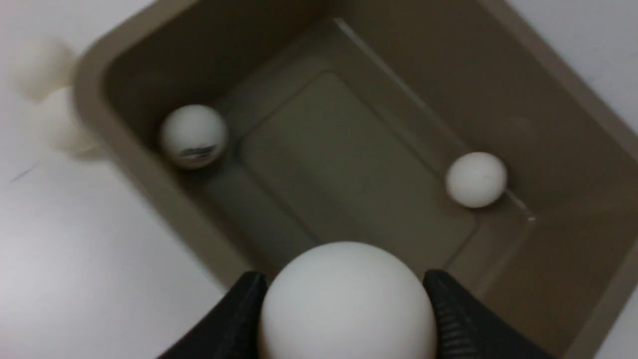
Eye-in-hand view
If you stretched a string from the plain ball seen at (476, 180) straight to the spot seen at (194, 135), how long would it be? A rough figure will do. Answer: 19 centimetres
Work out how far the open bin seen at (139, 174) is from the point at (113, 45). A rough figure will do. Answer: 7 centimetres
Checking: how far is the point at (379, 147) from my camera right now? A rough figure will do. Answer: 34 centimetres
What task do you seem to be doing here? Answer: I seem to be moving balls into or out of a bin.
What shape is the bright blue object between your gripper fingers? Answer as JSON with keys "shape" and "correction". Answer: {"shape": "round", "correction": "The object between the fingers is white, not bright blue."}
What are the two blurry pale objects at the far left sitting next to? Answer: Next to the bin, outside it.
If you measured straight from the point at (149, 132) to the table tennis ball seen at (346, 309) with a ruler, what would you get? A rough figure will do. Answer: 22 centimetres
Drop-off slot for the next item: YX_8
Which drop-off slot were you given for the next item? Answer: The drop-off slot for the next item is YX_8.
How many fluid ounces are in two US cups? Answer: Two US cups hold 16 US fluid ounces.
